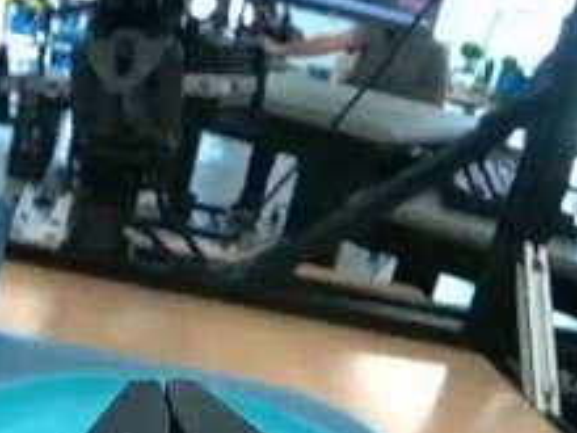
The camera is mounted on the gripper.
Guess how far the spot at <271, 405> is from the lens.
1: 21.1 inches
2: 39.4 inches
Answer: 1
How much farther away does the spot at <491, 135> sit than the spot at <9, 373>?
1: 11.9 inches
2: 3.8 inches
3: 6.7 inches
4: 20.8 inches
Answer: 1
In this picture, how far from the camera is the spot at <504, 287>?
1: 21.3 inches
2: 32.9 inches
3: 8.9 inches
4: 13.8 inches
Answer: 2
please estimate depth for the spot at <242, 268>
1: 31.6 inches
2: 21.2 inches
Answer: 1
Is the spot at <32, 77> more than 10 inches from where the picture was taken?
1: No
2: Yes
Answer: 2
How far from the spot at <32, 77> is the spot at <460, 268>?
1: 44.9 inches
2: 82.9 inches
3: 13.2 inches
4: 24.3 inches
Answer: 4
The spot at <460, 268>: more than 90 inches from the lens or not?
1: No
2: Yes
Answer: 1
